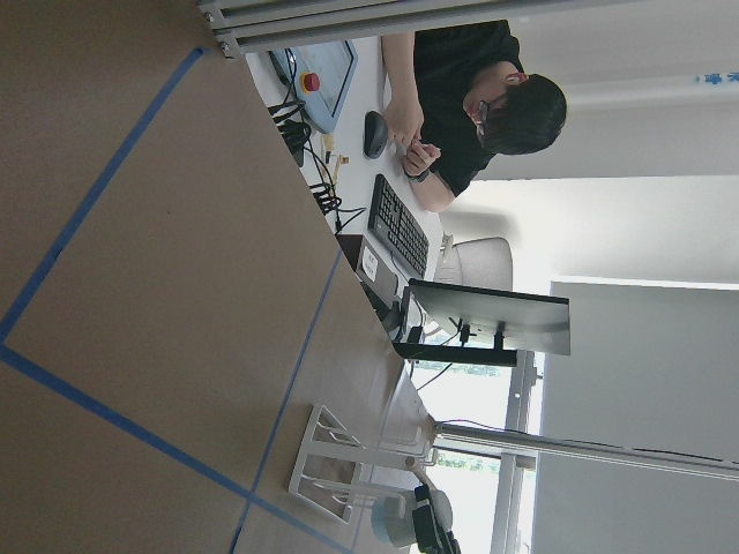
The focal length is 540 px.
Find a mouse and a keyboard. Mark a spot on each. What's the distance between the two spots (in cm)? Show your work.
Mouse: at (375, 127), depth ≈ 120.3 cm
Keyboard: at (394, 225), depth ≈ 136.5 cm
Gap in the image plane ≈ 20.9 cm
Depth gap = 136.5 − 120.3 = 16.2 cm
Straight-line distance = √(gap in the image plane² + depth gap²) = √(20.9² + 16.2²) = 26.4 cm
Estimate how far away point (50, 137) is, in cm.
40.3
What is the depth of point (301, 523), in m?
0.797
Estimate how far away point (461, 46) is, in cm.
142.4
